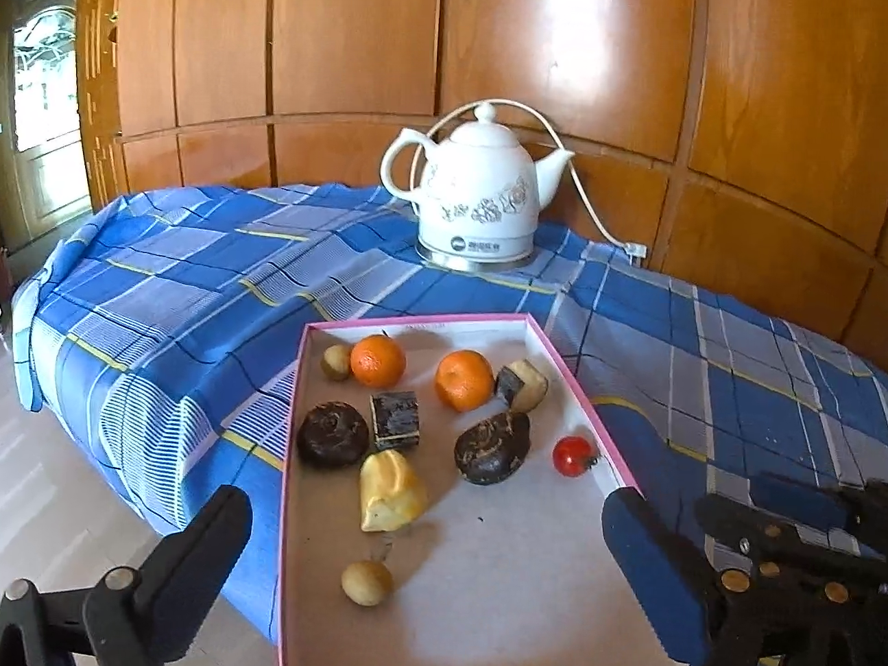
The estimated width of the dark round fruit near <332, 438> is 44 millimetres.
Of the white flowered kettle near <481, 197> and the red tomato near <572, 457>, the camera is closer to the red tomato.
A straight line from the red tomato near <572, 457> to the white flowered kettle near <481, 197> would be 313 millimetres long.
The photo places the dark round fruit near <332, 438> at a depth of 239 millimetres.
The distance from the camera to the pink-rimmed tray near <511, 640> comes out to 168 millimetres.
